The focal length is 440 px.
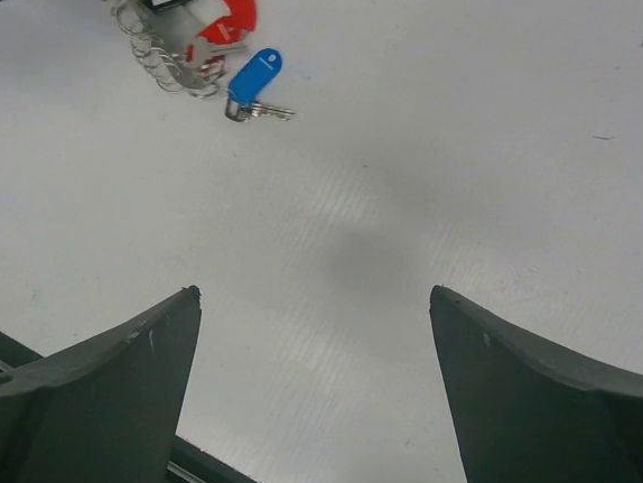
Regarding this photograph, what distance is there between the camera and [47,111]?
354 mm

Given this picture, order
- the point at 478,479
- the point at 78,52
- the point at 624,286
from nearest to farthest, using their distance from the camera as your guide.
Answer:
the point at 478,479
the point at 624,286
the point at 78,52

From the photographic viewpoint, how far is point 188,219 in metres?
0.340

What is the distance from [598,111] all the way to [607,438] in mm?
300

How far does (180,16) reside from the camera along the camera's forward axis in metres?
0.333

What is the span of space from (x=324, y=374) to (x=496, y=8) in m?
0.289

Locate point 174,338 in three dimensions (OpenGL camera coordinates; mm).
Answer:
(-41, -27, -121)

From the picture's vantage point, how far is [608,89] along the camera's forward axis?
292 mm

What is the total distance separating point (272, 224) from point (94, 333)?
0.177 meters

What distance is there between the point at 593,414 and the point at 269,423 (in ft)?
1.024

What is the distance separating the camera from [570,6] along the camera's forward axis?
11.56 inches

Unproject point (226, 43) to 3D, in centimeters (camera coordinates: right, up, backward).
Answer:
(-7.1, 14.9, -32.8)

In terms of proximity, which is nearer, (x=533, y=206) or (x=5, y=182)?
(x=533, y=206)

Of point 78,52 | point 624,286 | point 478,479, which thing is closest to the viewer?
point 478,479

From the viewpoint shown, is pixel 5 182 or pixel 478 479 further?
pixel 5 182

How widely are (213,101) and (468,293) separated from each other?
0.778 ft

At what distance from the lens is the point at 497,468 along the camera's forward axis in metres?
0.096

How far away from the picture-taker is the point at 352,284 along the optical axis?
12.75 inches

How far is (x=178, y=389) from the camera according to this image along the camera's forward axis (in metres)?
0.125

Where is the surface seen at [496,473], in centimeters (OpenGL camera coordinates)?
(3.9, -5.2, -9.6)

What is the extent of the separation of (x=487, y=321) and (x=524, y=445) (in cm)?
3.3

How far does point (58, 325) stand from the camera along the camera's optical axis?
0.362 m

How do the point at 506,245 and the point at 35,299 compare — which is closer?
the point at 506,245
